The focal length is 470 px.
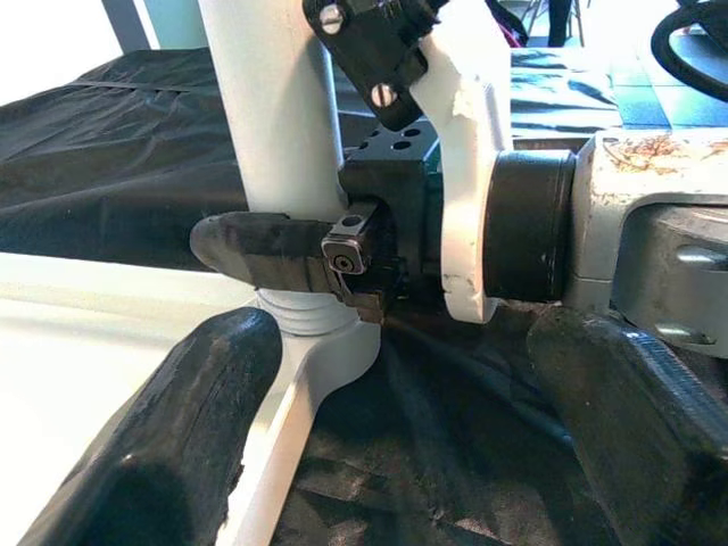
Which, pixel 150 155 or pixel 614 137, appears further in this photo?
pixel 150 155

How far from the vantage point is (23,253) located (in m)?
0.29

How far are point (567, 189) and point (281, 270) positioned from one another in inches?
3.41

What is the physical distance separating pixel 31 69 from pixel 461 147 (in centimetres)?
67.6

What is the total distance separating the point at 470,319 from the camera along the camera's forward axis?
132 mm

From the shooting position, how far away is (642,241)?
0.335 ft

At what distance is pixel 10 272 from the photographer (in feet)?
0.75

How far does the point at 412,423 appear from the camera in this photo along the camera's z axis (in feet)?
0.59

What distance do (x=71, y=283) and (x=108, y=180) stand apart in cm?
17.1

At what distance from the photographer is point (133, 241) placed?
27.8 cm

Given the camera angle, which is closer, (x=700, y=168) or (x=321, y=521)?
(x=700, y=168)

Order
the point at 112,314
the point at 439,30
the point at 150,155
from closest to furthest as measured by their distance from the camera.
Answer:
the point at 439,30 → the point at 112,314 → the point at 150,155

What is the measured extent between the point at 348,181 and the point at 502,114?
4.7cm

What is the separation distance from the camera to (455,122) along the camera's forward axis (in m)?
0.11

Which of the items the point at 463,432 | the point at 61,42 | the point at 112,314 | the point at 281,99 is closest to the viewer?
the point at 281,99

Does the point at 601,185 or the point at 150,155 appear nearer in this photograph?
the point at 601,185

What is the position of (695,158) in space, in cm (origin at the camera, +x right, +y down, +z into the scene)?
(7.3, -2.6, 10.2)

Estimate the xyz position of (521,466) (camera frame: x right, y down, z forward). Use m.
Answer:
(0.054, 0.068, 0.162)

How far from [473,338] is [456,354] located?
0.01m

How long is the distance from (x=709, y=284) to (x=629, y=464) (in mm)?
48

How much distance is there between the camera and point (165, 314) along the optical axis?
216 millimetres

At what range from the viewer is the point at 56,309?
23.2cm

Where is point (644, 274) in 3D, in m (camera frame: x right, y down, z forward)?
(0.063, 0.000, 0.105)
